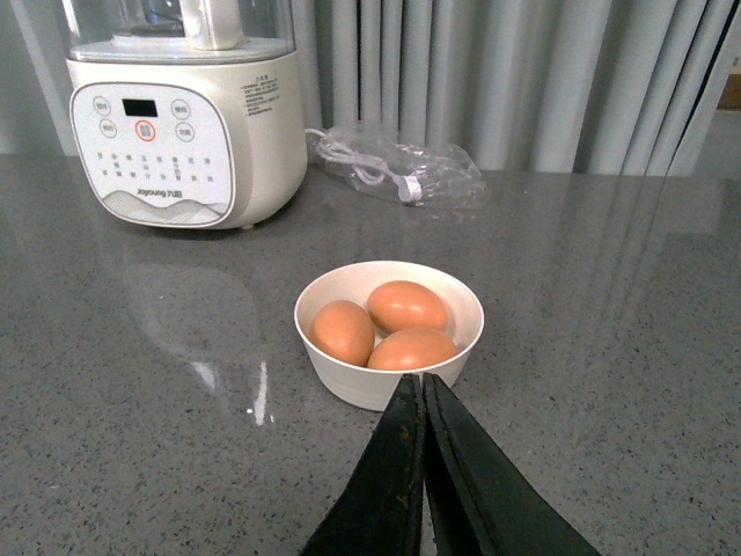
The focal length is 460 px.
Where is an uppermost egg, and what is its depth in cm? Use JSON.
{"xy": [400, 304], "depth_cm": 31.6}
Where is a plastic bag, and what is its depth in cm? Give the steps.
Position in the image: (410, 174)
Edges: (388, 200), (403, 144)
Apparent size = sqrt((403 - 388)**2 + (200 - 144)**2) = 58 px
Actual size ~ 7.0 cm
Distance = focal length * actual size / apparent size = 460 * 7.0 / 58 = 55.5 cm
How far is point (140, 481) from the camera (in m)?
0.240
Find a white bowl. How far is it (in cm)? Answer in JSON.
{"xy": [366, 388], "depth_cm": 26.0}
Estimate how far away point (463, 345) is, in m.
0.300
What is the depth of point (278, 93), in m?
0.443
